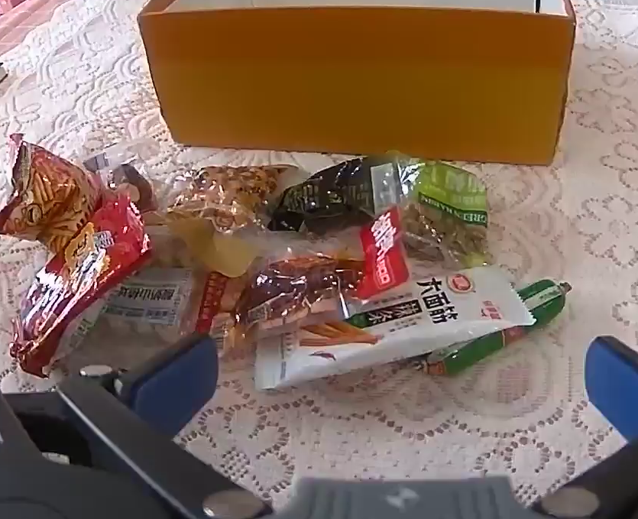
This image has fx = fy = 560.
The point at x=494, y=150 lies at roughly 0.371 meters from the camera.
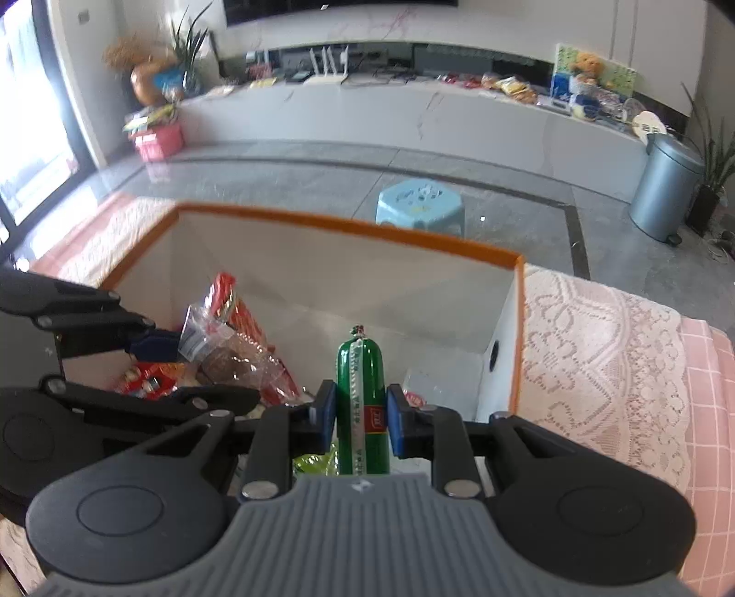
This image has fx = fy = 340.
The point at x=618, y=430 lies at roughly 0.217 meters from the camera.
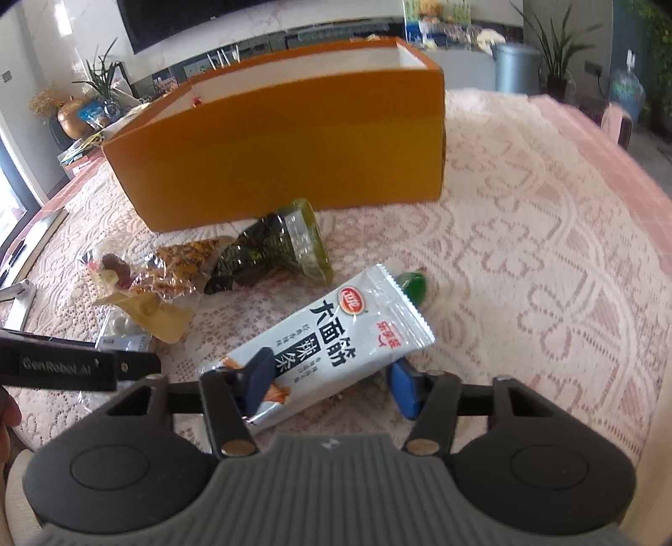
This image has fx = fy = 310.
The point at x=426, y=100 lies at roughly 0.181 meters from the camera.
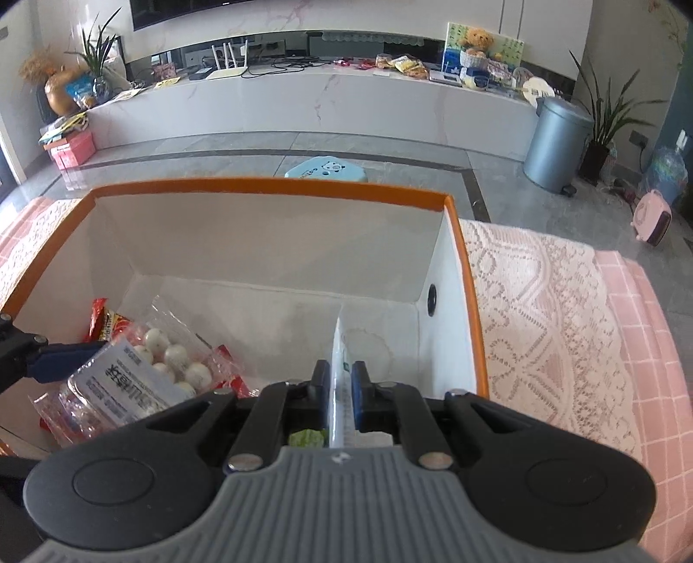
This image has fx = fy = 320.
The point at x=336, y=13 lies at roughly 1.087 meters from the camera.
